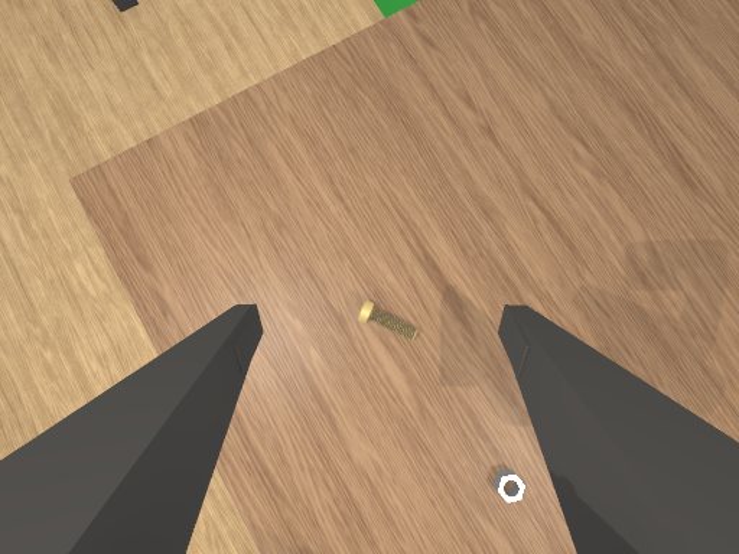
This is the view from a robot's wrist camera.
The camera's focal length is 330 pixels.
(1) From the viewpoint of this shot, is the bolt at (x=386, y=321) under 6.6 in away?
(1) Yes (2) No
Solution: (2) No
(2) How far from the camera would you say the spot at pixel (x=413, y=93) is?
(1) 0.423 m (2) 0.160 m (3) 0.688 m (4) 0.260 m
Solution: (1) 0.423 m
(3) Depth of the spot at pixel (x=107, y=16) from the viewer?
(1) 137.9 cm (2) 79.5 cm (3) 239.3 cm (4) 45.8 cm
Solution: (1) 137.9 cm
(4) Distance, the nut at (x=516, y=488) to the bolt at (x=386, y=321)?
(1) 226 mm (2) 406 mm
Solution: (1) 226 mm
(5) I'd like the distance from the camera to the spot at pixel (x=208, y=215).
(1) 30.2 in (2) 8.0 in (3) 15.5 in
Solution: (3) 15.5 in
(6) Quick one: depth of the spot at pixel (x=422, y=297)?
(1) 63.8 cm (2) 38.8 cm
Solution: (2) 38.8 cm
